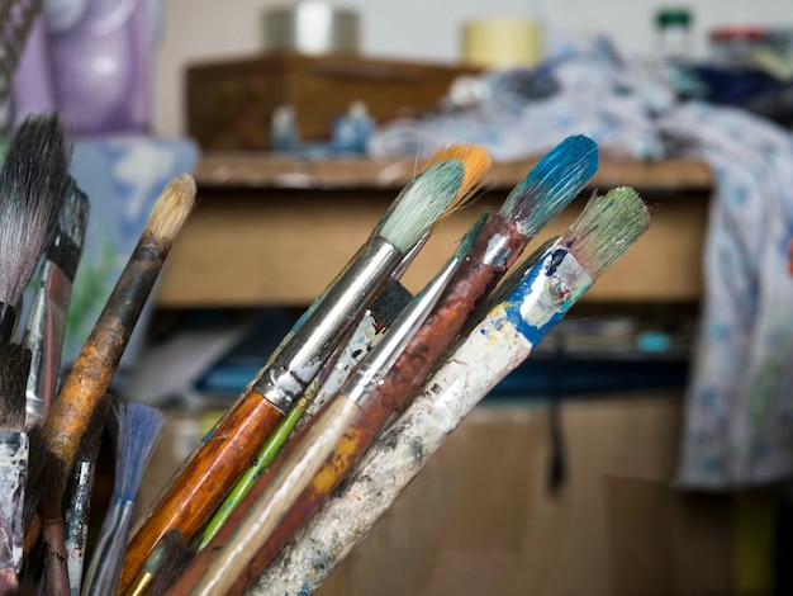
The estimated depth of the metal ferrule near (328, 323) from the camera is 42.8 centimetres.
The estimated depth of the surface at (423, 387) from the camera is 42.2 centimetres.
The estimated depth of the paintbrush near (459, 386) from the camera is 42.0 centimetres.
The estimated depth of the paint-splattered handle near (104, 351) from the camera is 45.4 centimetres.
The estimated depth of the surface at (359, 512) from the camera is 41.5 centimetres.
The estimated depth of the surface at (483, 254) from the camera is 42.3 centimetres.
